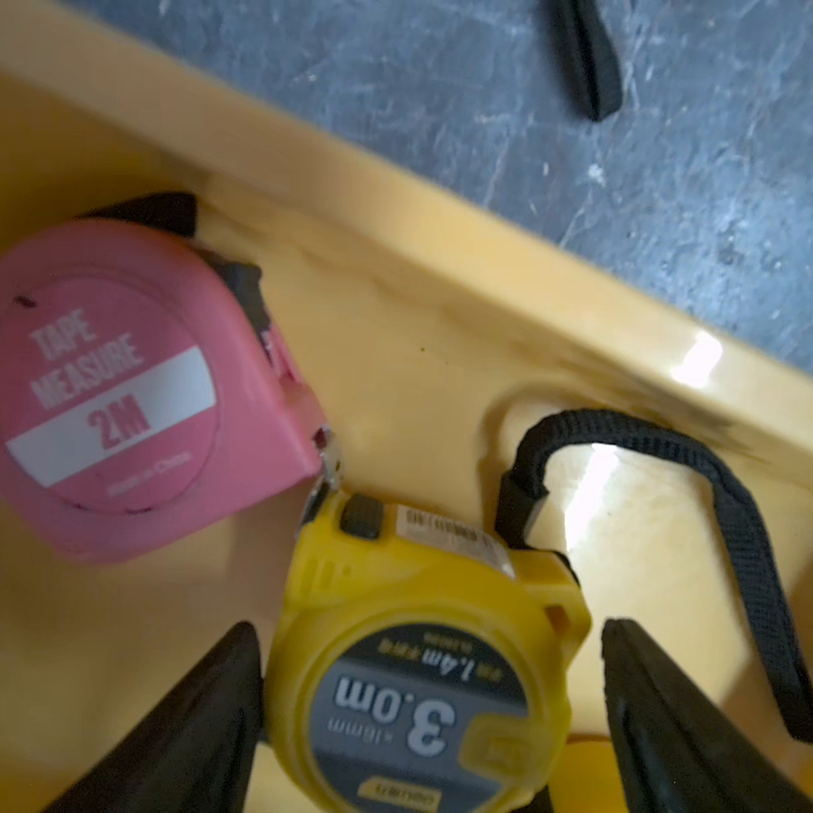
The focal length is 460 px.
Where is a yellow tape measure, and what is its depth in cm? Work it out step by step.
Pixel: (431, 631)
Opposite edges: (276, 635), (568, 704)
Size in the image = sqrt((568 - 276)^2 + (704 - 635)^2) = 300 px
Physical size: about 5.3 cm
Distance from the camera = focal length * physical size / size in the image = 460 * 5.3 / 300 = 8.1 cm
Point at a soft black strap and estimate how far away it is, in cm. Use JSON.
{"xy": [572, 427], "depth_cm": 9.9}
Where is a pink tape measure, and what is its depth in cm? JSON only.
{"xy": [138, 416], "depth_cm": 7.9}
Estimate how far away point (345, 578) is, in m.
0.08
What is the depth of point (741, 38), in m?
0.09
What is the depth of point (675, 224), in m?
0.10
